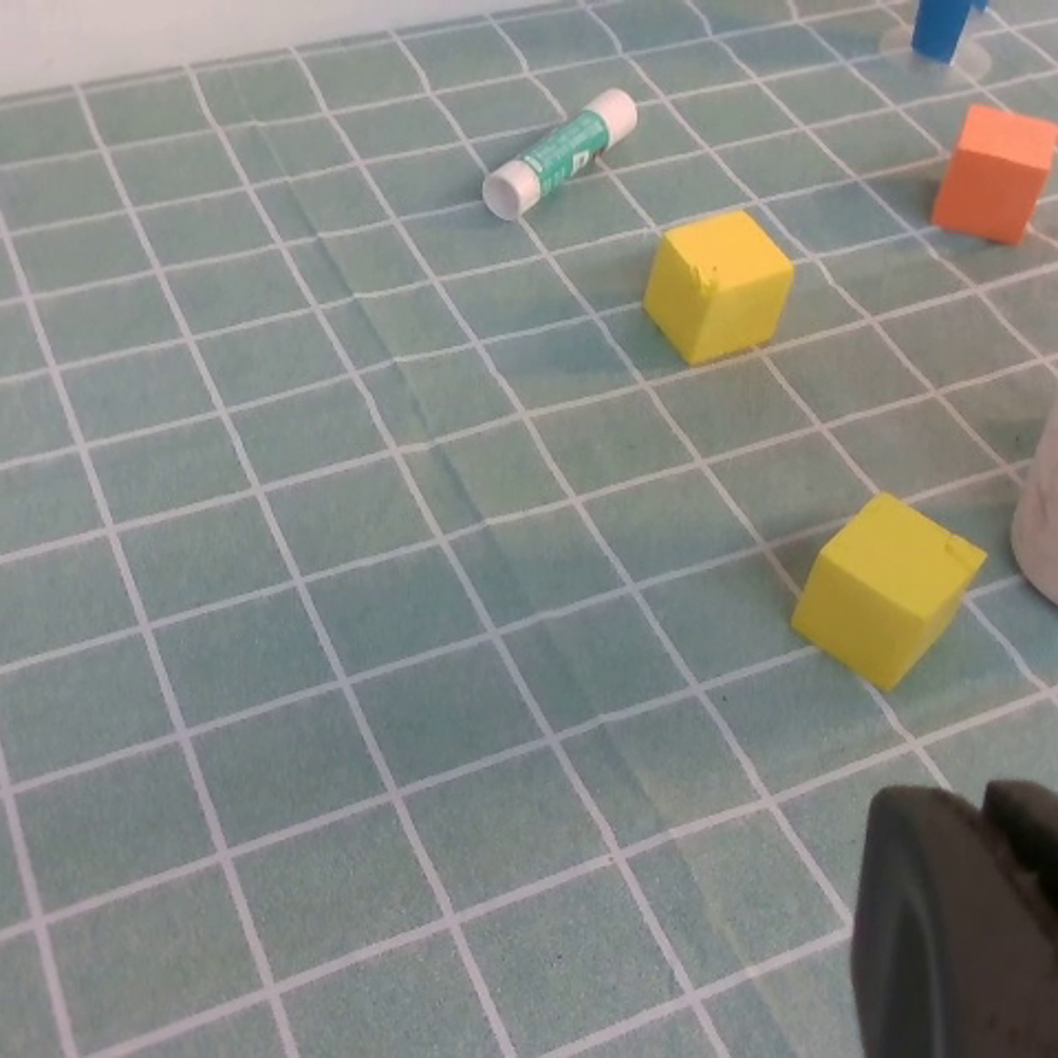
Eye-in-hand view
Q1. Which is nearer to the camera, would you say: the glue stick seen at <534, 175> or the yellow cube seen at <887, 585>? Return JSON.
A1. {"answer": "yellow cube"}

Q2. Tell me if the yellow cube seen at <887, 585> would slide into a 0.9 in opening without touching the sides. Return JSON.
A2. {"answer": false}

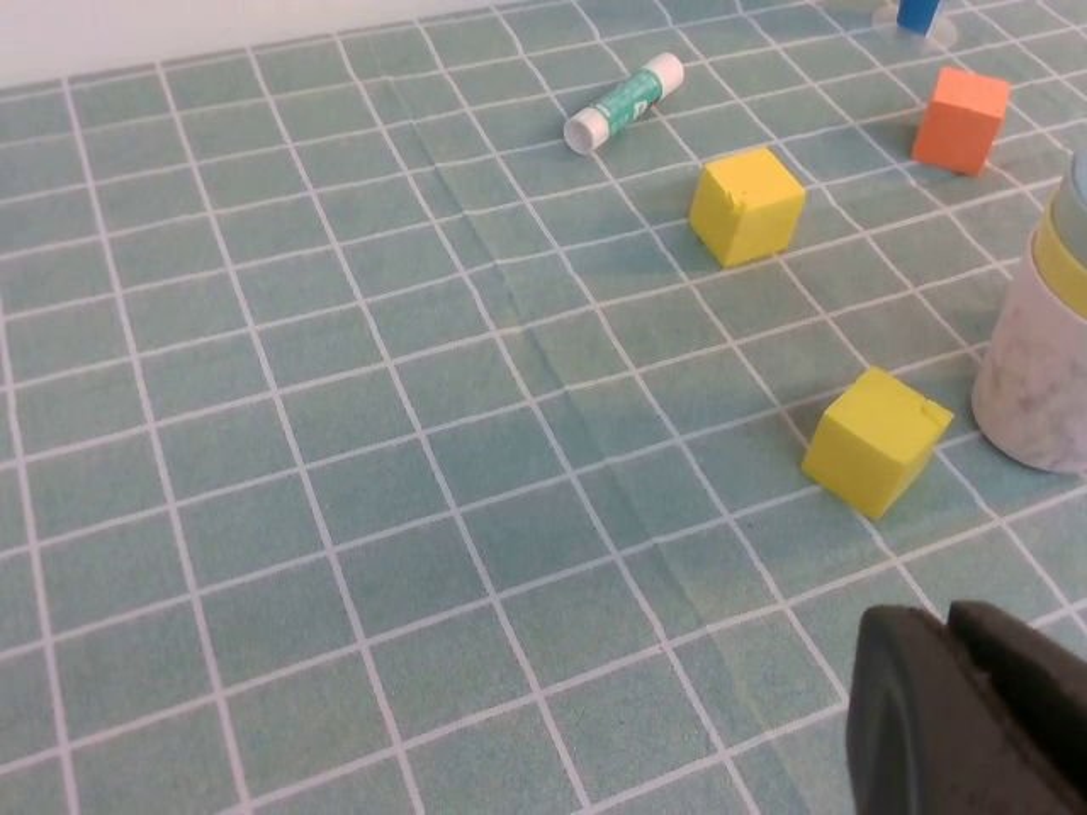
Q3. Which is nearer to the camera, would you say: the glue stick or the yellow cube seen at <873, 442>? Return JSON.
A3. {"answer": "yellow cube"}

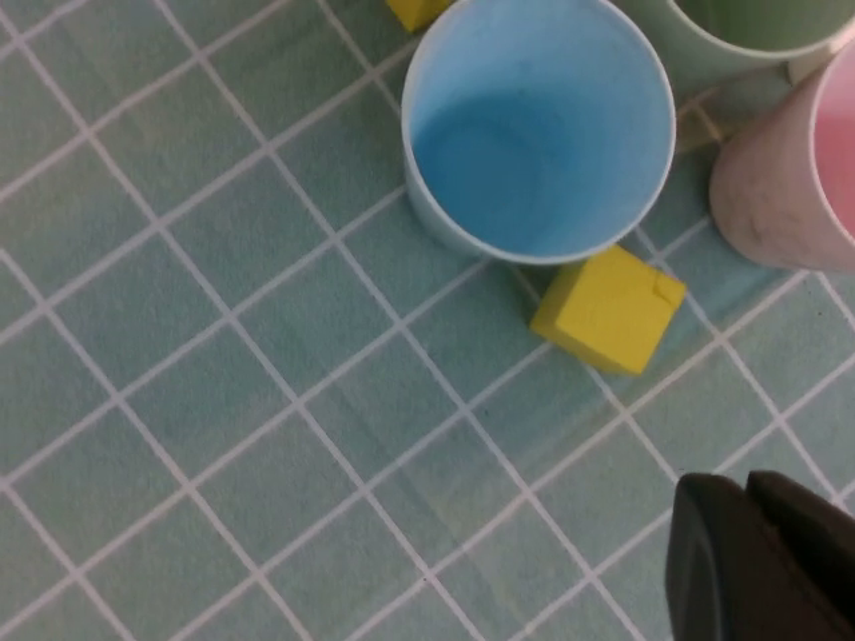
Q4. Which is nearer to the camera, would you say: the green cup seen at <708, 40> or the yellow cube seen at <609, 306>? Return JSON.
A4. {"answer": "green cup"}

